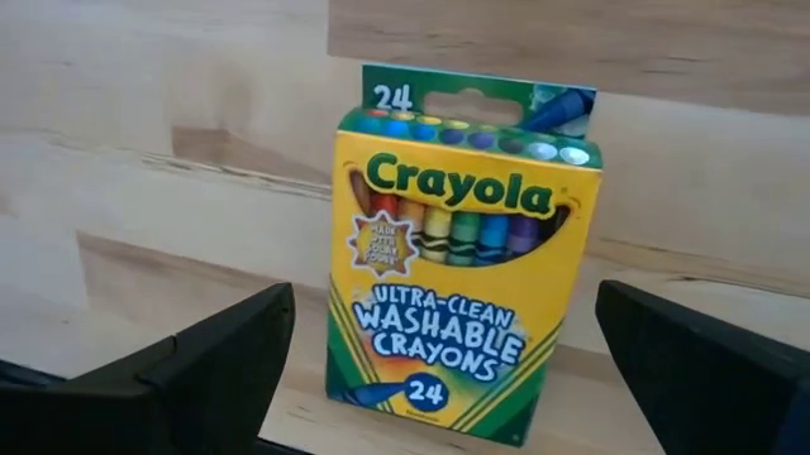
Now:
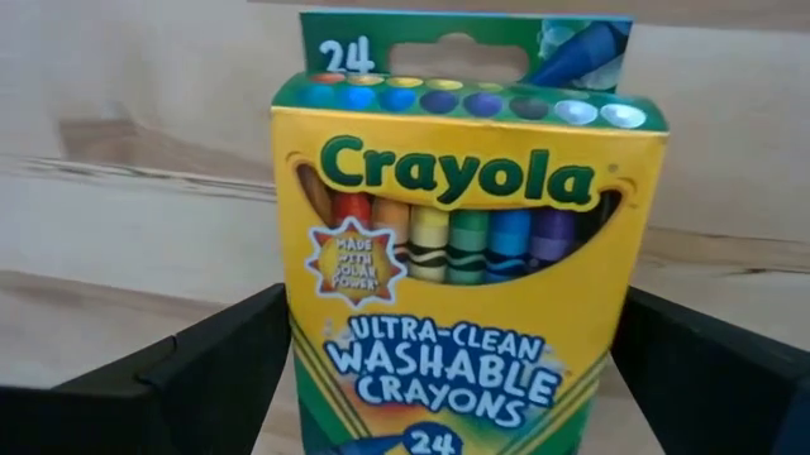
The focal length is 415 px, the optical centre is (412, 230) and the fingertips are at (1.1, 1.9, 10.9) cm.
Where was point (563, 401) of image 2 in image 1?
[526, 361]
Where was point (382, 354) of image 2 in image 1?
[395, 315]
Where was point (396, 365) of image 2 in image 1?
[404, 325]
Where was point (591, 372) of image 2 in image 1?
[548, 339]
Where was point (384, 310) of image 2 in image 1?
[399, 281]
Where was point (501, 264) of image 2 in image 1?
[486, 253]
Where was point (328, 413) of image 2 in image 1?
[349, 361]
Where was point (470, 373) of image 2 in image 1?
[458, 335]
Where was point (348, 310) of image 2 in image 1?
[374, 279]
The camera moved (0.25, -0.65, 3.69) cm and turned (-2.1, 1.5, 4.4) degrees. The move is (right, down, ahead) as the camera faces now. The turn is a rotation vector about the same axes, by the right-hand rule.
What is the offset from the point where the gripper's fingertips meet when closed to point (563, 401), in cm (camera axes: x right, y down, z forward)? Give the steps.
In image 1: (526, 361)
Lens distortion: small
With the camera's turn undone = (526, 361) rotated by (2.1, -1.5, -4.4) degrees = (522, 335)
Parallax in y = 335 − 401 = -66 px
Pixels from centre = 335 − 230 = 105 px
Depth = (focal length × move down − pixels from centre × move ahead) / parallax = (415 × (-0.65) − 105 × 3.69) / (-66) = (-269.75 − 387.45) / (-66) = -657.2 / (-66) = 10.0 cm
Right of the camera = (x − centre x) × depth / focal length = (563 − 412) × 10.0 / 415 = 3.6 cm
Down from the camera = (y − centre y) × depth / focal length = (401 − 230) × 10.0 / 415 = 4.1 cm
Offset = (right, down, depth) − fingertips = (3.6, 4.1, 10.0) − (1.1, 1.9, 10.9) = (2.5, 2.2, -0.9) cm
Would closing now pinch that exact spot? no
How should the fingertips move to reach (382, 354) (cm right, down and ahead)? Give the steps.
In image 1: (395, 315)
Lens distortion: small
With the camera's turn undone = (395, 315) rotated by (2.1, -1.5, -4.4) degrees = (390, 301)
Parallax in y = 301 − 354 = -53 px
Pixels from centre = 301 − 230 = 71 px
Depth = (focal length × move down − pixels from centre × move ahead) / parallax = (415 × (-0.65) − 71 × 3.69) / (-53) = (-269.75 − 261.99) / (-53) = -531.74 / (-53) = 10.0 cm
Right of the camera = (x − centre x) × depth / focal length = (382 − 412) × 10.0 / 415 = -0.7 cm
Down from the camera = (y − centre y) × depth / focal length = (354 − 230) × 10.0 / 415 = 3.0 cm
Offset = (right, down, depth) − fingertips = (-0.7, 3.0, 10.0) − (1.1, 1.9, 10.9) = (-1.8, 1.1, -0.9) cm
Would closing now pinch that exact spot? yes
